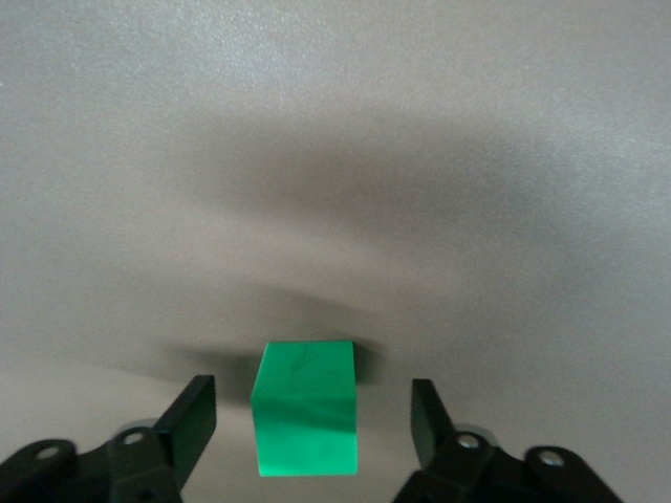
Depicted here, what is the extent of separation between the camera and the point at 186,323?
15.4 cm

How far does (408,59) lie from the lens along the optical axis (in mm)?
124

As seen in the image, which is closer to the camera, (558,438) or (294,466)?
(294,466)

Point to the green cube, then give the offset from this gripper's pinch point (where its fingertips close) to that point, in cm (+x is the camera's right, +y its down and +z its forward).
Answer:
[305,406], offset (0.0, -1.5, -3.6)

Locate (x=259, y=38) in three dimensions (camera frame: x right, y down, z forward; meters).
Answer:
(-0.024, -0.066, 0.123)

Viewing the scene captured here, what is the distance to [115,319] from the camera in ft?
0.51

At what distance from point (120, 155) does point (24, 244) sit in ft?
0.17

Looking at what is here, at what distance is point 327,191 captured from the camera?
137 mm

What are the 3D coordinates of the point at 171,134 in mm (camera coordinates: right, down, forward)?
(-55, -40, 132)

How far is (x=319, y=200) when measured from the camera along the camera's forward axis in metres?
0.14

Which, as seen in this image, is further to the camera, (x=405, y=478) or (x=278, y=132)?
(x=405, y=478)

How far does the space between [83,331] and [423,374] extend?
0.437 feet

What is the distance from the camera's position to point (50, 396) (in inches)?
6.54

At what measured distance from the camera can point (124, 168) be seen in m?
0.14

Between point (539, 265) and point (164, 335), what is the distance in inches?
5.59

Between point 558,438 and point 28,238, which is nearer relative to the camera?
point 28,238

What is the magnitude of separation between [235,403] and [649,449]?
173 millimetres

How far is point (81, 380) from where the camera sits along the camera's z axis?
0.16 metres
